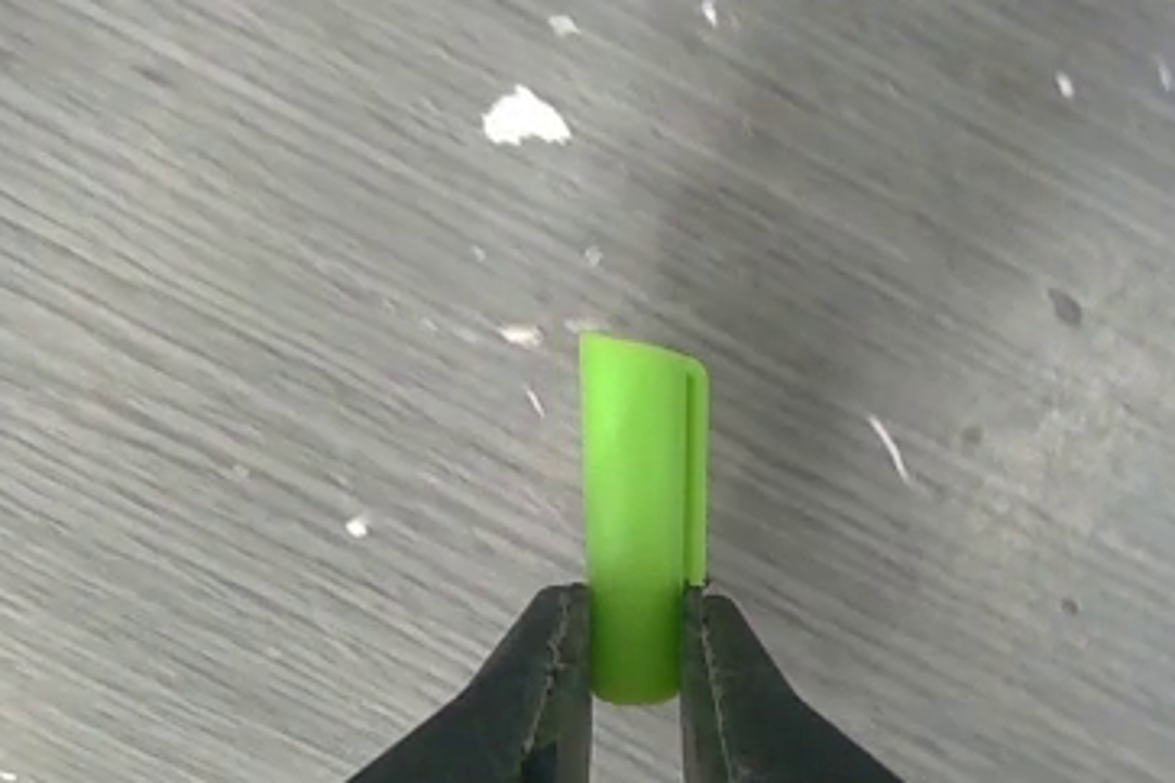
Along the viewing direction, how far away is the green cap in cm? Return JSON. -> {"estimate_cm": 13.7}
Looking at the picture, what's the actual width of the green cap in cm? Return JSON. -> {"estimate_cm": 1.3}
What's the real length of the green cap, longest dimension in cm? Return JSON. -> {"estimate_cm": 3.9}
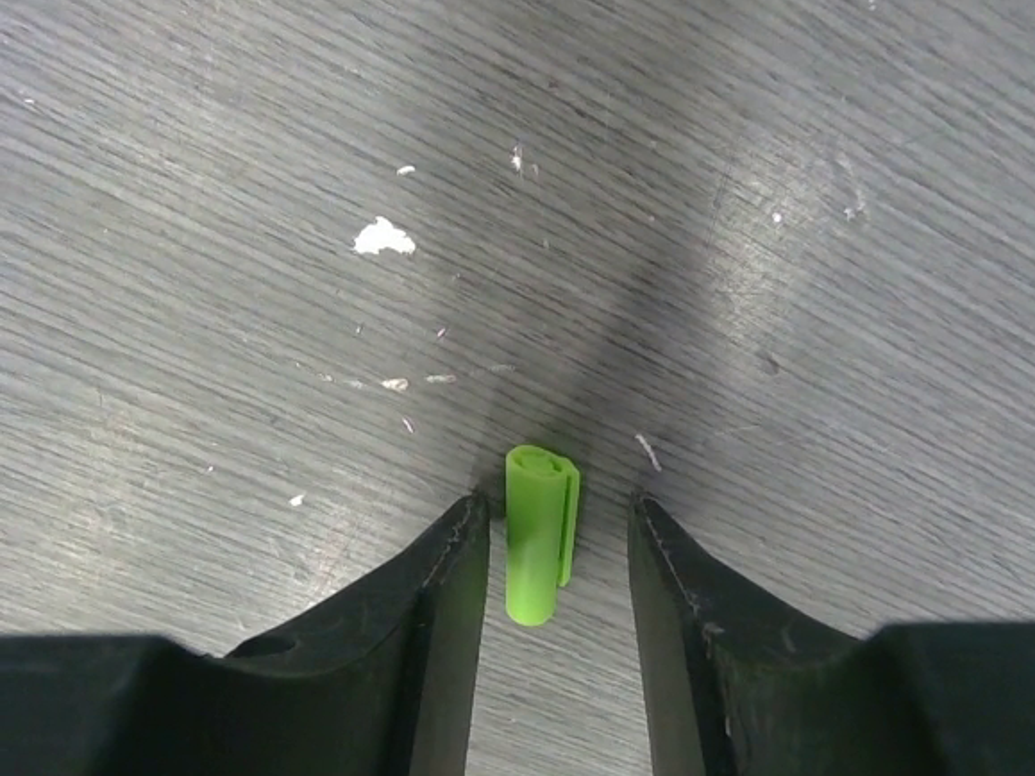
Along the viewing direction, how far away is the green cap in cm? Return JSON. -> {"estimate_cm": 13.6}
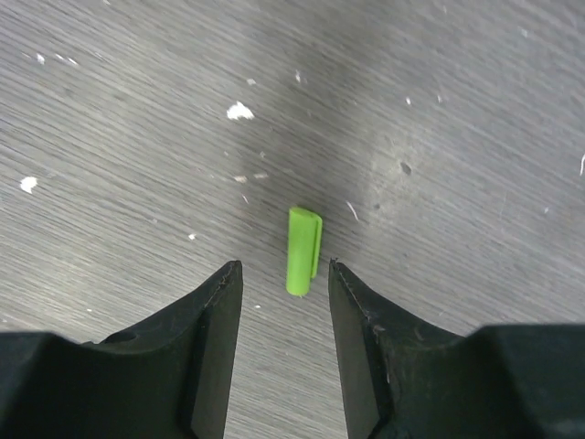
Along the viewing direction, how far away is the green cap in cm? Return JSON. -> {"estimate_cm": 15.7}
